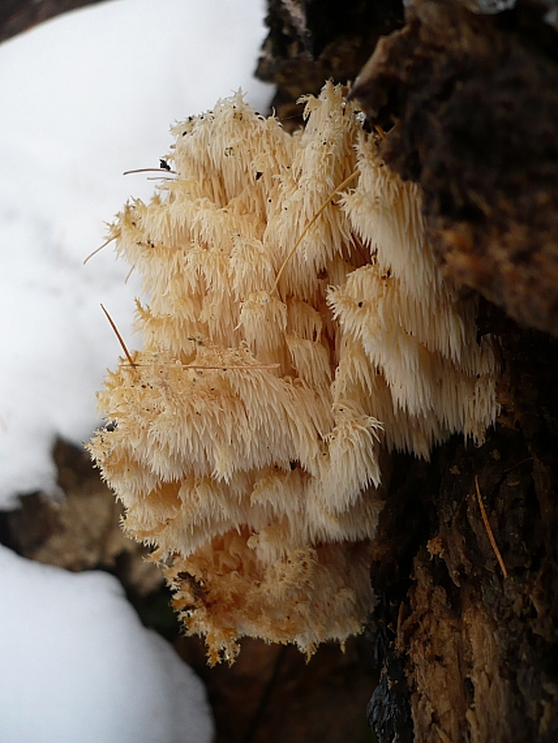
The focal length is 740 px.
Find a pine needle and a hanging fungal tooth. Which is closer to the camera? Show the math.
Pine needle: at (312, 223), depth ≈ 20.9 cm
Hanging fungal tooth: at (282, 369), depth ≈ 23.1 cm
Comparison: 20.9 < 23.1
Closer: pine needle
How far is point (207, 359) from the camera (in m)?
0.222
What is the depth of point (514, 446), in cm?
22.2
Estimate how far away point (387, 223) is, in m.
0.186
